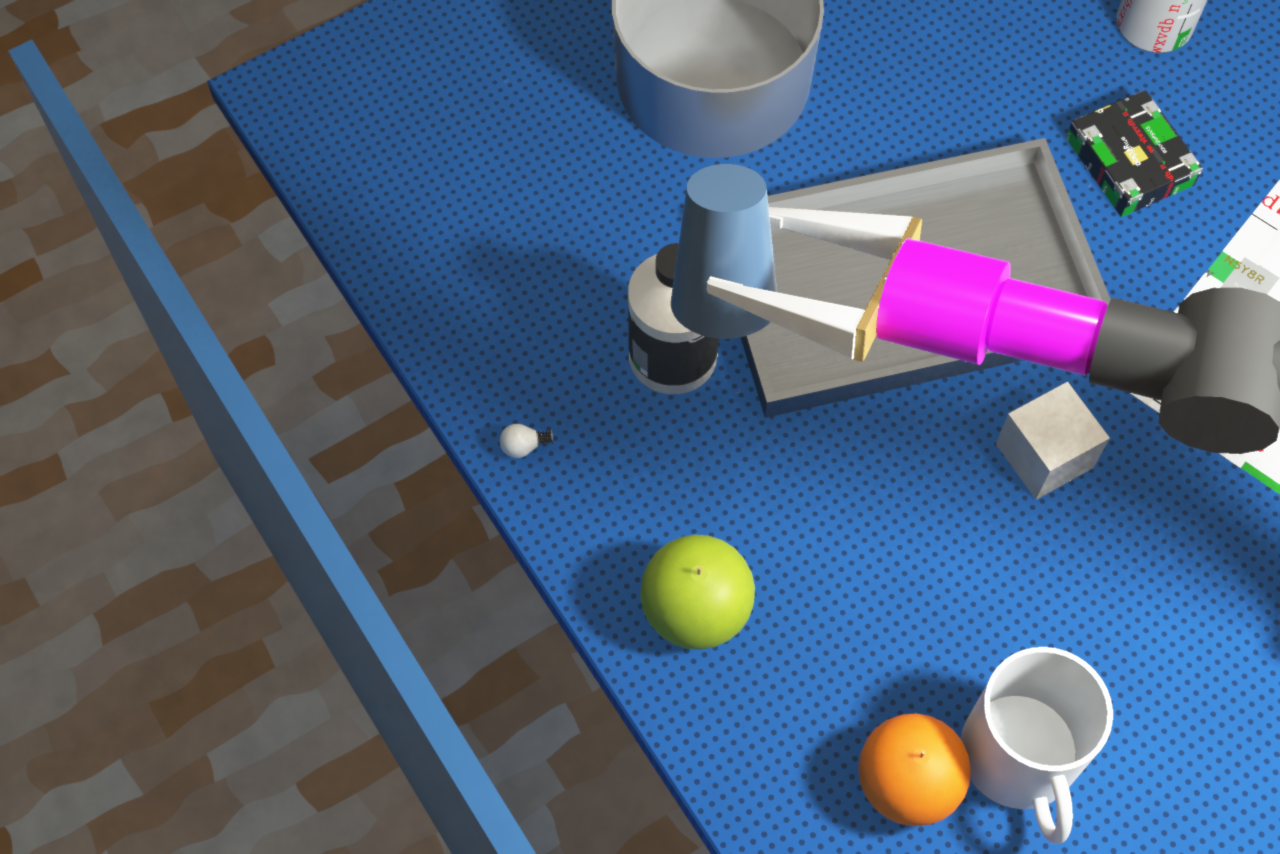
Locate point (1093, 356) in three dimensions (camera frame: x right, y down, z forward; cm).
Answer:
(24.9, -3.9, 100.8)

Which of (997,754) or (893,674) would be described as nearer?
(997,754)

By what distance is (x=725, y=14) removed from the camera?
1579mm

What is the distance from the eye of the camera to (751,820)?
4.215 feet

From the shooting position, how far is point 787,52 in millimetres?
1562

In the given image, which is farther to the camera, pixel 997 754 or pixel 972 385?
pixel 972 385

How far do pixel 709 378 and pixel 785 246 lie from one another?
13.4cm

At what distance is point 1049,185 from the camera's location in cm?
149.1

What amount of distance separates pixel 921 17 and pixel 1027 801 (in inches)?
27.10

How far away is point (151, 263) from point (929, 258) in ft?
1.951

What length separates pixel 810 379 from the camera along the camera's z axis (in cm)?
142.9

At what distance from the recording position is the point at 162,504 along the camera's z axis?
2068 millimetres

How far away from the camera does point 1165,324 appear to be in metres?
1.000

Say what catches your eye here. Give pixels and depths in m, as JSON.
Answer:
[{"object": "block", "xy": [1052, 440], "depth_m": 1.351}, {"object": "bottle", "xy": [660, 335], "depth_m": 1.344}]

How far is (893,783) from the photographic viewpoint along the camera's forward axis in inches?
48.51

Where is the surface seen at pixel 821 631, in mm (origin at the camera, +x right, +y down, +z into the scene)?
(133, 150, 1344)

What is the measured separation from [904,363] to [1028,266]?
0.449 ft
